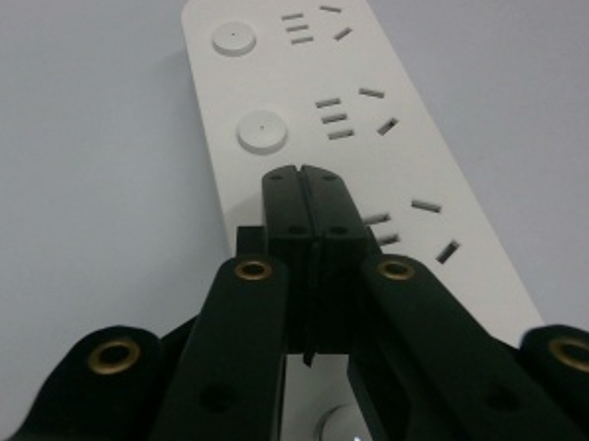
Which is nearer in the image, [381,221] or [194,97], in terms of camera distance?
[381,221]

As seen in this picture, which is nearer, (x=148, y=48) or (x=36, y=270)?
(x=36, y=270)

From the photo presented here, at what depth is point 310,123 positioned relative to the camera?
5.24 inches

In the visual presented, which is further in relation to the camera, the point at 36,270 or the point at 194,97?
the point at 194,97

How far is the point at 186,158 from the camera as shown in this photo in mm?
161

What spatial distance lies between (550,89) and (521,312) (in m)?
0.118

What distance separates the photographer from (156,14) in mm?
203

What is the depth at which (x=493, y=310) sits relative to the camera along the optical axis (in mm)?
106

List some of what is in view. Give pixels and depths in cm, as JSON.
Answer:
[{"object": "strip", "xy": [412, 128], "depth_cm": 13.3}]

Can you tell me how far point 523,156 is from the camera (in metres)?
0.165

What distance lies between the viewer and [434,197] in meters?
0.121

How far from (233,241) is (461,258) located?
0.059 m

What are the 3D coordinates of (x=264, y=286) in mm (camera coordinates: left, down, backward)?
(5, 11, -72)

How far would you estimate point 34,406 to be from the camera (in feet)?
0.167

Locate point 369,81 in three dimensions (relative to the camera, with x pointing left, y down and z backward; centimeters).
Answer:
(-2.4, -4.5, -14.2)

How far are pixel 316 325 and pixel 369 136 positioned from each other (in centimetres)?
6.7

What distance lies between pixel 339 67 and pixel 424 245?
6.8 centimetres

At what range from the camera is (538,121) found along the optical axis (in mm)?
174
